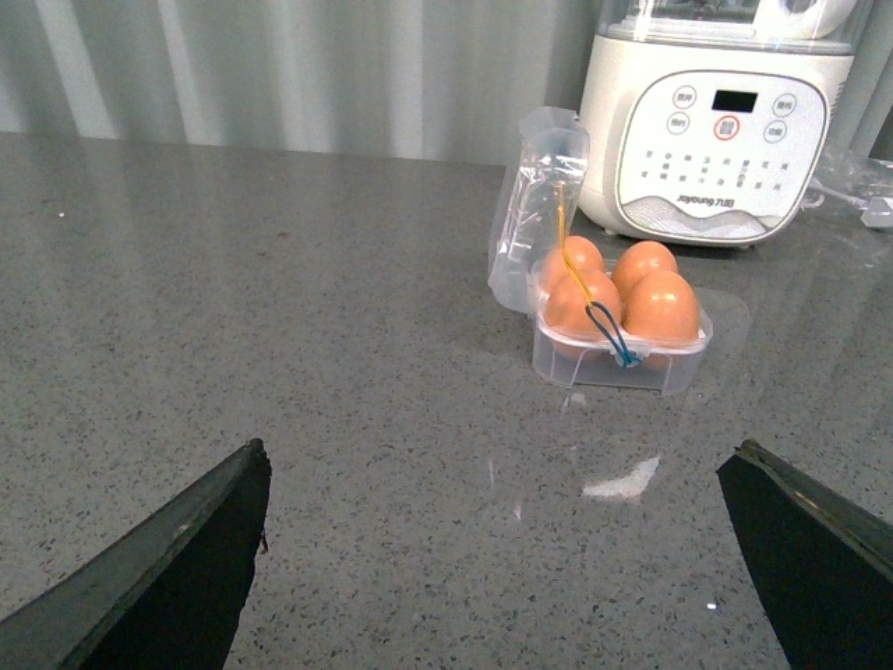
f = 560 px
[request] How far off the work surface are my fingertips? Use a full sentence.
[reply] The tool tip's height over the work surface is 0.120 m.
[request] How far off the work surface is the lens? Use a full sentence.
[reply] The camera is 0.192 m above the work surface.
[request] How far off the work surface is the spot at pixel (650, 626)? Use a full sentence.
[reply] The spot at pixel (650, 626) is 0.000 m above the work surface.
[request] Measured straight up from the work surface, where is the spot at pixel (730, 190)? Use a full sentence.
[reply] Measured up from the work surface, the spot at pixel (730, 190) is at 0.067 m.
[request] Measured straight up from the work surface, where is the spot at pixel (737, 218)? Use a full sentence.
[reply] Measured up from the work surface, the spot at pixel (737, 218) is at 0.045 m.
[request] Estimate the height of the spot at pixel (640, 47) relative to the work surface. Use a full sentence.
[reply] The spot at pixel (640, 47) is 0.165 m above the work surface.
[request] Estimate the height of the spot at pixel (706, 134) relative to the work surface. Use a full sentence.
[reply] Measured up from the work surface, the spot at pixel (706, 134) is at 0.109 m.
